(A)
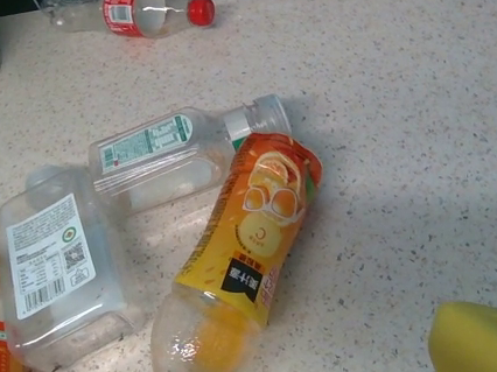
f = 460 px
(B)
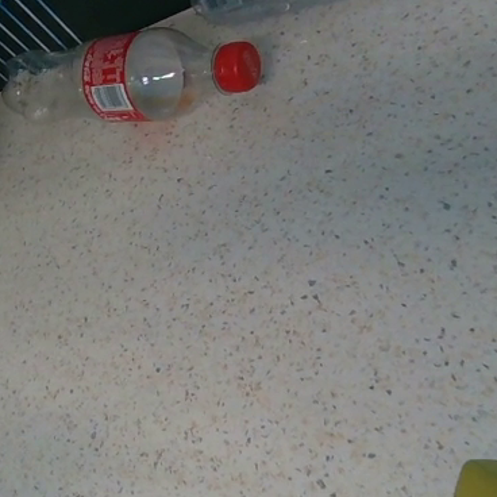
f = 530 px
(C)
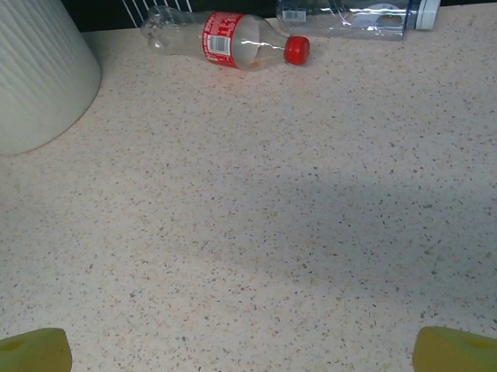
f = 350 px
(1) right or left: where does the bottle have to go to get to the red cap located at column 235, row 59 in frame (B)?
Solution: right
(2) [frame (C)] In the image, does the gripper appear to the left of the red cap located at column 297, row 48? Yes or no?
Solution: yes
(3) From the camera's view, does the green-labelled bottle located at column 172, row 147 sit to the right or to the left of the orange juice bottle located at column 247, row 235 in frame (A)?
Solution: left
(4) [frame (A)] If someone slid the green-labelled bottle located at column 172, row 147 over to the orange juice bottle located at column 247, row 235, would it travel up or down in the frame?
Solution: down
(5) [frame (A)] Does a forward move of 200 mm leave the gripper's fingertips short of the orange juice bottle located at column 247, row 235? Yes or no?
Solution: no
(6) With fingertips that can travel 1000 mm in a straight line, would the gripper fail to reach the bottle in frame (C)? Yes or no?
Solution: no
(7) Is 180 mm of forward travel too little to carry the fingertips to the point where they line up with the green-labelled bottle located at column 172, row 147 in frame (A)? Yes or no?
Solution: yes
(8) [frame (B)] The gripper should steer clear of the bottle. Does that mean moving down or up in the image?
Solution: down
